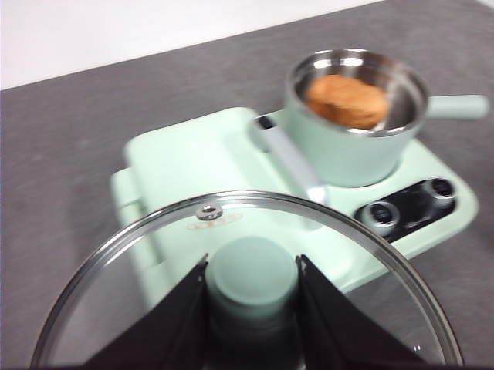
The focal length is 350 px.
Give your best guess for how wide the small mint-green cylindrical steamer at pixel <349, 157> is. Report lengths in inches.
5.8 inches, roughly.
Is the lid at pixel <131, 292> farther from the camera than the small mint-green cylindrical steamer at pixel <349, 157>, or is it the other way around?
The small mint-green cylindrical steamer is deeper.
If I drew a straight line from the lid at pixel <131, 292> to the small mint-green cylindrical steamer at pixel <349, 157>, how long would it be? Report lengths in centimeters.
The distance is about 27.5 centimeters.
